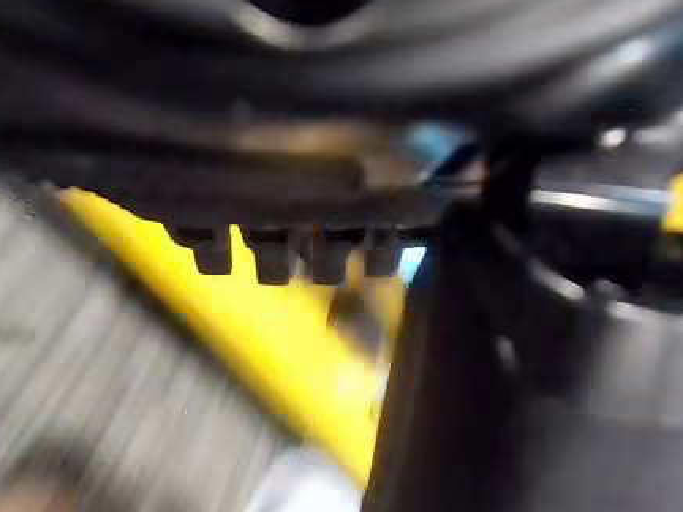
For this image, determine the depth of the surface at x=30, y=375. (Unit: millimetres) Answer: 658
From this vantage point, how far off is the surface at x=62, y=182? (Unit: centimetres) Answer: 5.9
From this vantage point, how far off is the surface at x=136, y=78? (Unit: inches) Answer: 1.9
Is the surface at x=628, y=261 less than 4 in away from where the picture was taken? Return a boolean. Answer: True
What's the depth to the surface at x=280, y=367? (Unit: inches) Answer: 31.9
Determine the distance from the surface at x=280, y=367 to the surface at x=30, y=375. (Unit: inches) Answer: 15.3
